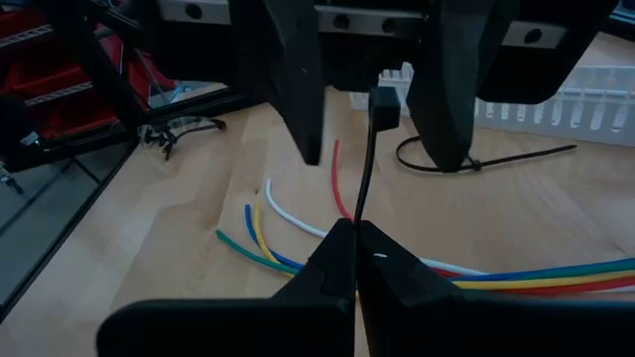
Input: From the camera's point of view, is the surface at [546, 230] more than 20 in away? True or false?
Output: False
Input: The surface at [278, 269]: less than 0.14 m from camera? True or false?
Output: False
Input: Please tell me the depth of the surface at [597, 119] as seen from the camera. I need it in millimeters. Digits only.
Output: 271
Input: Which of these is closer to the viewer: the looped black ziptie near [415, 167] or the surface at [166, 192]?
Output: looped black ziptie near [415, 167]
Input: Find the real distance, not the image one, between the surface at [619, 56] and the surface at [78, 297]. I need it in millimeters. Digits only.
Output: 644
